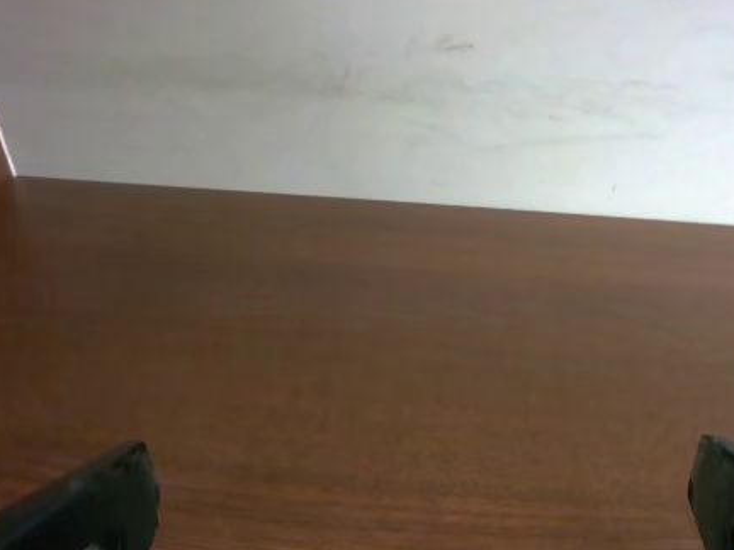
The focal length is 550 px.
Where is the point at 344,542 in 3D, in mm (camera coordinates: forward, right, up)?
(278, -11, -134)

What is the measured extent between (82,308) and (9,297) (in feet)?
0.230

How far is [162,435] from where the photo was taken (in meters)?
0.349

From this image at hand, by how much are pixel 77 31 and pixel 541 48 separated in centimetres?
50.0

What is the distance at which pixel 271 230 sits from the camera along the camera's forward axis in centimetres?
59.4

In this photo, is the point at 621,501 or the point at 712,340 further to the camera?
the point at 712,340

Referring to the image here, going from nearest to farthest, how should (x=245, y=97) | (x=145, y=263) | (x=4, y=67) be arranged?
(x=145, y=263) → (x=245, y=97) → (x=4, y=67)

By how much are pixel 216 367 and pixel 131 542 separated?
319mm

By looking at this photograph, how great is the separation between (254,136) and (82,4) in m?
0.219

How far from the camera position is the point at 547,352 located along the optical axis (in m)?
0.400

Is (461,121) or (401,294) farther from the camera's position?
(461,121)

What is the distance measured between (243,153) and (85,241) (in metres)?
0.193

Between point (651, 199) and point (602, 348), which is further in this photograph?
point (651, 199)

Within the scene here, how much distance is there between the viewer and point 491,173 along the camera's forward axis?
61.0 centimetres

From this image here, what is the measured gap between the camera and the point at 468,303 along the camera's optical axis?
461mm

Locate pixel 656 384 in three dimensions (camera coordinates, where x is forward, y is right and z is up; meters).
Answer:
(0.365, 0.202, -0.077)

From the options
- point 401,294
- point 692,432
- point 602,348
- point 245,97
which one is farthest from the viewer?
point 245,97

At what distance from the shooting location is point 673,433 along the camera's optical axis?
324 mm

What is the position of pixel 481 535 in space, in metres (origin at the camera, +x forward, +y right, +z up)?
(0.276, 0.059, -0.133)

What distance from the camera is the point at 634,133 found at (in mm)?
553

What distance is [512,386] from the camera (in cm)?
37.1

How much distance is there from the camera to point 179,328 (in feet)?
1.466

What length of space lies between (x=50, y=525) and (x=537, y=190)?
0.597 meters
